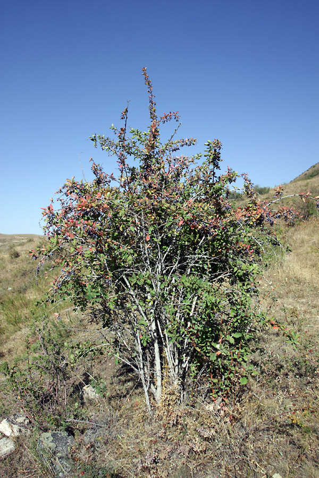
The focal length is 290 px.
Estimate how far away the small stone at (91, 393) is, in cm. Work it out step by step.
Opposite edges: (88, 384), (92, 400)
Physical size ≈ 20.4 cm
Size in the image = √((92 − 88)² + (400 − 384)²) = 16 px
Distance from the camera = focal length × physical size ÷ size in the image = 290 × 20.4 ÷ 16 = 369.8 cm
